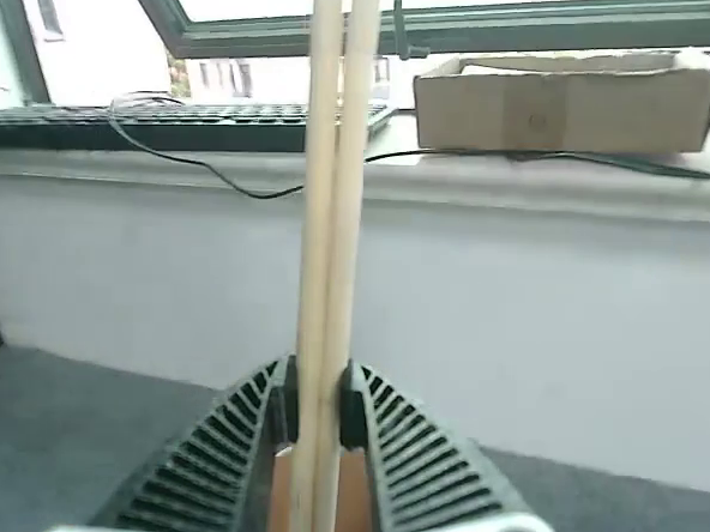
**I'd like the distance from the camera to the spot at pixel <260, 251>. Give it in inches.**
Estimated at 20.4 inches.

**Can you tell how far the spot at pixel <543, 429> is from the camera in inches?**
Depth: 18.9 inches.

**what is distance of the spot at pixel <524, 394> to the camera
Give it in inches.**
Roughly 18.6 inches.

